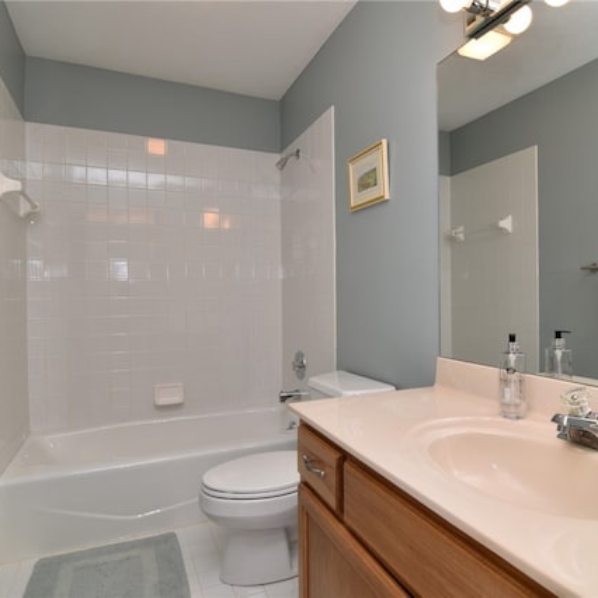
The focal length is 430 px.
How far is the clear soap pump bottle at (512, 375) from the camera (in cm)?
113.7
